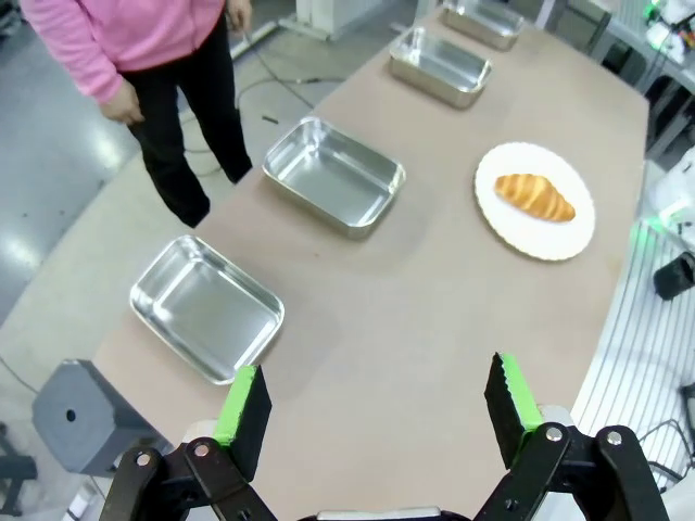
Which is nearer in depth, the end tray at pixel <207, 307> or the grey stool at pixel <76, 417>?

the end tray

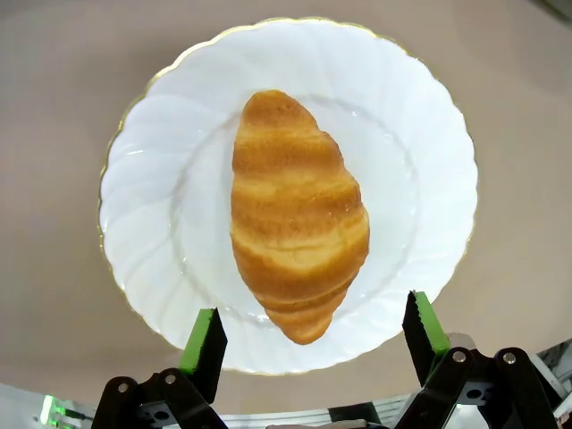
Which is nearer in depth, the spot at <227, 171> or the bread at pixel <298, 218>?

the bread at pixel <298, 218>

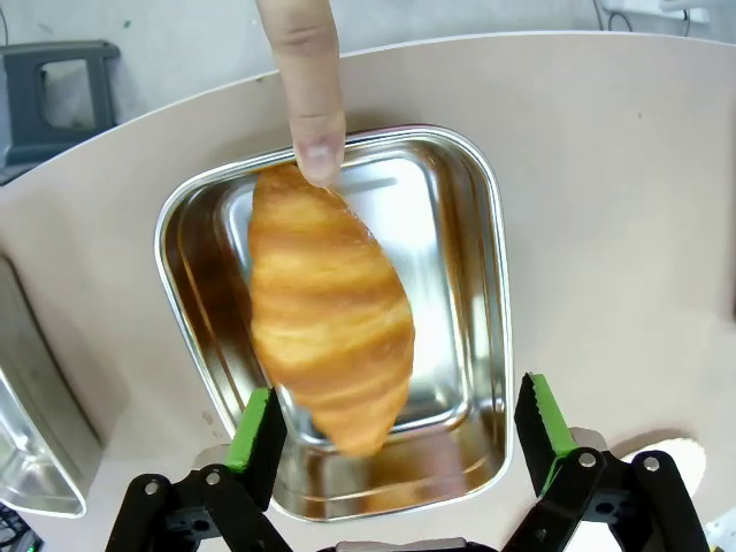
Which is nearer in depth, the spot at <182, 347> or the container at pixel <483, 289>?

the container at pixel <483, 289>

